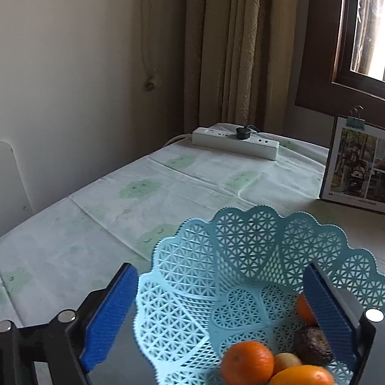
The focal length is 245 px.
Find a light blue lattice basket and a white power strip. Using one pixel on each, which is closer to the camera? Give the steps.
Light blue lattice basket: pixel (253, 243), depth ≈ 25.2 cm
White power strip: pixel (235, 140), depth ≈ 49.6 cm
Depths: 25.2 < 49.6
Closer: light blue lattice basket
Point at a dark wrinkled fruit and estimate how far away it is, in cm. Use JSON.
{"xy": [312, 345], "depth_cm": 15.3}
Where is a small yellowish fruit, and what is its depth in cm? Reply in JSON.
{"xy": [286, 360], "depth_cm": 14.6}
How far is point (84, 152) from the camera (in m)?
0.62
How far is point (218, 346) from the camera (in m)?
0.18
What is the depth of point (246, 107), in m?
0.73
